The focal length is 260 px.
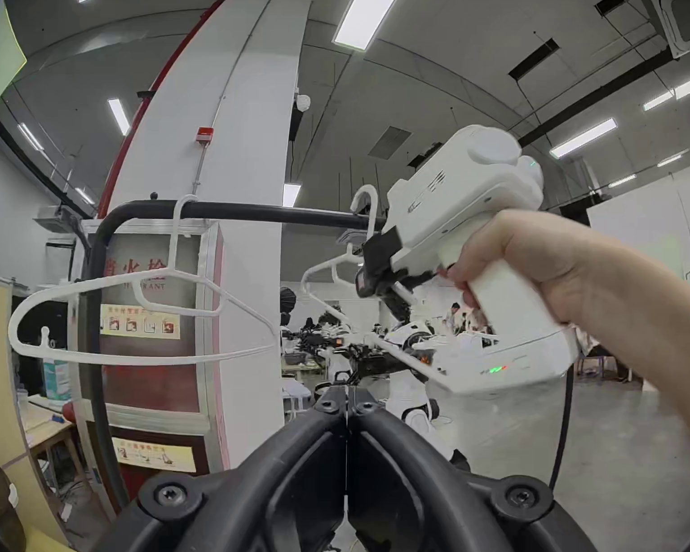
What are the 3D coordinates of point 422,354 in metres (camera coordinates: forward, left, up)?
(0.818, -0.262, -0.266)

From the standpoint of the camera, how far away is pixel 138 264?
808 mm

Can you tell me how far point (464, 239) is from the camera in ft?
0.575

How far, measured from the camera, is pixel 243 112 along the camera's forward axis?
1335mm

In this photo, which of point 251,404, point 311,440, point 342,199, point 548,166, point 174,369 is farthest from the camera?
point 342,199

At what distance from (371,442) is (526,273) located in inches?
5.63

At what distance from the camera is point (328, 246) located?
6251mm

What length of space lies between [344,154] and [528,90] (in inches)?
157.37

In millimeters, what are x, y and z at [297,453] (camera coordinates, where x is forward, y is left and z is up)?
(61, 14, -51)

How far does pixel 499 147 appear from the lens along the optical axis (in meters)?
0.142

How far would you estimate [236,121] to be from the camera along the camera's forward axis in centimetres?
130.6

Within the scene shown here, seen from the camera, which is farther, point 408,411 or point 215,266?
point 408,411

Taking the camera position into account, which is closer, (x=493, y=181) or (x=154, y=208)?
(x=493, y=181)

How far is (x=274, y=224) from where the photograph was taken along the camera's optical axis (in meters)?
1.277

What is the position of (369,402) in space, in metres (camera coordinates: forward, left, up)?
(0.089, -0.009, -0.048)

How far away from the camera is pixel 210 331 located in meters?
0.870

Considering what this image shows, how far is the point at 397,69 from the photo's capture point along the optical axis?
2.929 meters

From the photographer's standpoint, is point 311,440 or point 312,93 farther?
point 312,93

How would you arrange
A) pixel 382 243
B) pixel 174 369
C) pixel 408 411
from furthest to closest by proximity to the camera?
1. pixel 408 411
2. pixel 174 369
3. pixel 382 243

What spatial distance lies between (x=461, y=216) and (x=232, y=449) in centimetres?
131.7

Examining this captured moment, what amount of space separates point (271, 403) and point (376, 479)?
1.209 meters

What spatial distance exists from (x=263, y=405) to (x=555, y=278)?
1236 mm

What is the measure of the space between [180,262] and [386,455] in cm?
105.6
